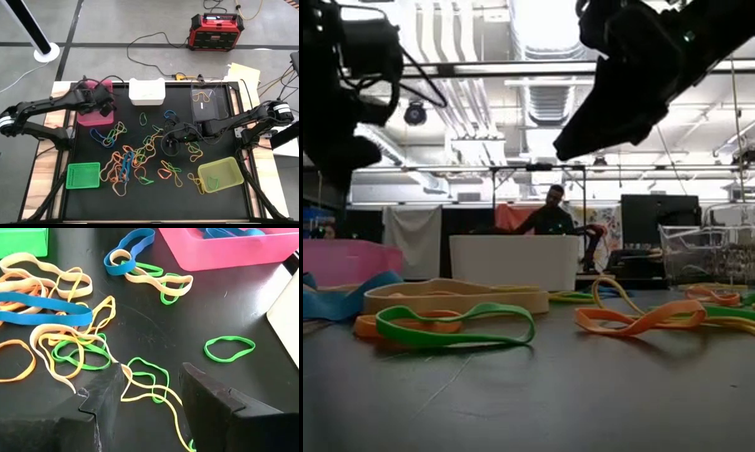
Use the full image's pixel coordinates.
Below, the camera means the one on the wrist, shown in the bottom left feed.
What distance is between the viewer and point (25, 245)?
1.020 feet

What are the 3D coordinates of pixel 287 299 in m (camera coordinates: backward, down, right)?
(-0.292, -0.056, 0.190)

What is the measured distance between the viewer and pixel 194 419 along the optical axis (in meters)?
0.087

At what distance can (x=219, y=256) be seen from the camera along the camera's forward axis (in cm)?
35.8

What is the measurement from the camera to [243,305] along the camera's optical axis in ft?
1.135

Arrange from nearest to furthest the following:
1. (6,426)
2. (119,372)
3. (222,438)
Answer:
(6,426), (222,438), (119,372)

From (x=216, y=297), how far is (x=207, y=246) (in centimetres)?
8.2

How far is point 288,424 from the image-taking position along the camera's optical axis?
42mm

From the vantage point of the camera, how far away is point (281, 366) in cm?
29.2

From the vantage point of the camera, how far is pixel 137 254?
0.381 m

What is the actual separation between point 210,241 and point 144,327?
17.1 centimetres

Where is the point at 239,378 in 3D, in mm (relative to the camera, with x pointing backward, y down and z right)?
(-271, 50, 116)

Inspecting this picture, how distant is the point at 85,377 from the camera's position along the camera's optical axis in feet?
0.786

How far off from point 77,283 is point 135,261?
0.408 ft

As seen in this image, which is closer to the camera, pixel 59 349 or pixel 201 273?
pixel 59 349

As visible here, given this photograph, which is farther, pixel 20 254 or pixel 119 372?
pixel 20 254

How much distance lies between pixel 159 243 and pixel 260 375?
11.93 inches

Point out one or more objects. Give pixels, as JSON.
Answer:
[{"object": "thin yellow band", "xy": [150, 394]}]
